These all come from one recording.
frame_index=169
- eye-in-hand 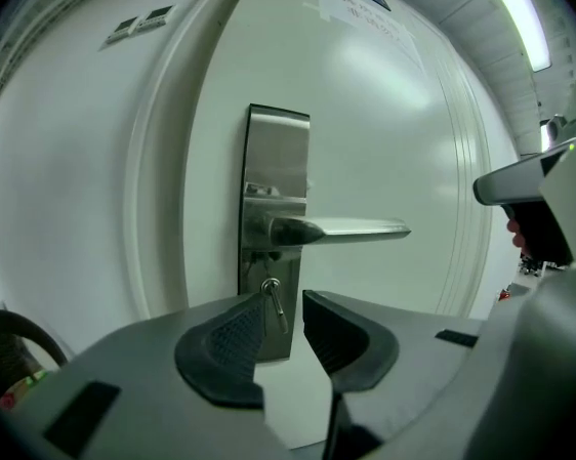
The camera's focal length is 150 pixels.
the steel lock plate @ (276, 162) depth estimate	5.7 inches
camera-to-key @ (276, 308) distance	6.7 inches
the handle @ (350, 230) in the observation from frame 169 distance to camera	4.4 inches
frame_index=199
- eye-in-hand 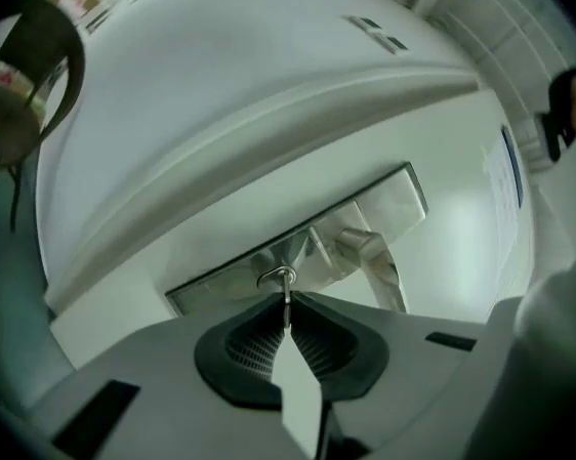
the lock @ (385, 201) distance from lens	5.8 inches
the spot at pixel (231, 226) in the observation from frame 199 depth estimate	5.5 inches
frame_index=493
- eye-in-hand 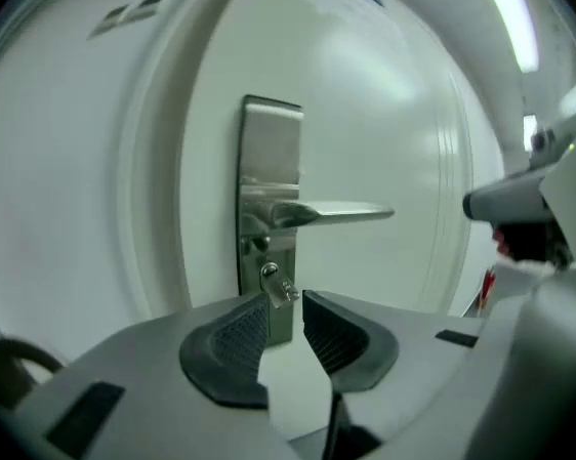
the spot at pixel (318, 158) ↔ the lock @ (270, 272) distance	5.9 inches
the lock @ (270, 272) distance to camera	6.8 inches
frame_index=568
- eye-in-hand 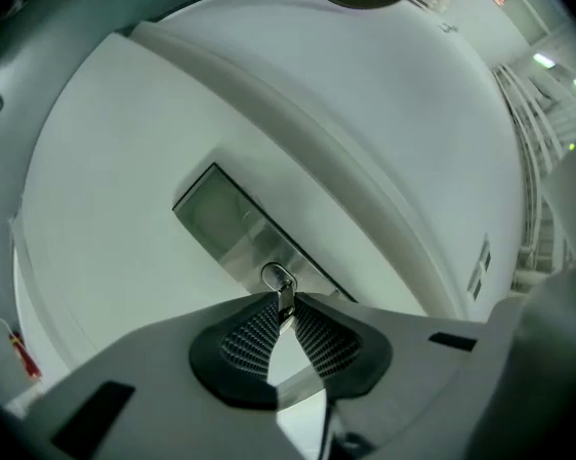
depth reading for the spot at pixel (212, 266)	6.1 inches
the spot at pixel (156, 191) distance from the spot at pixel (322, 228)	7.5 inches
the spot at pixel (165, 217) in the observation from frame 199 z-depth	6.7 inches
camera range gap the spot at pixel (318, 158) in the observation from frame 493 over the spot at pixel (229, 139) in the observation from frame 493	1.7 inches
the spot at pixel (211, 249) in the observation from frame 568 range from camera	5.6 inches
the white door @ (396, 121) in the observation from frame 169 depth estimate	7.6 inches
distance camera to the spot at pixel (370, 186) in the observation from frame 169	7.5 inches
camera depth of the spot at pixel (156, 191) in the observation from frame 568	5.5 inches
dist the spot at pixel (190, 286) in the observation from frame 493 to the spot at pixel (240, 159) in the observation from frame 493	5.9 inches
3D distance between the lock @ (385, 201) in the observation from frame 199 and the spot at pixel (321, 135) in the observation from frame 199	4.3 inches
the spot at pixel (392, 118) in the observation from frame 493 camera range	8.5 inches
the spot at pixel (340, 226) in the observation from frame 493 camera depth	8.3 inches
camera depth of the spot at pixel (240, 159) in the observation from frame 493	5.6 inches
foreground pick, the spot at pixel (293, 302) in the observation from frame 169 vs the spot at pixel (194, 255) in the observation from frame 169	The spot at pixel (194, 255) in the observation from frame 169
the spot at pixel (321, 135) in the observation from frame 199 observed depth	6.6 inches
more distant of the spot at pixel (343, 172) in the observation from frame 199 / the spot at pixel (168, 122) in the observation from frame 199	The spot at pixel (168, 122) in the observation from frame 199
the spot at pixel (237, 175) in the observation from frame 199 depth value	6.6 inches
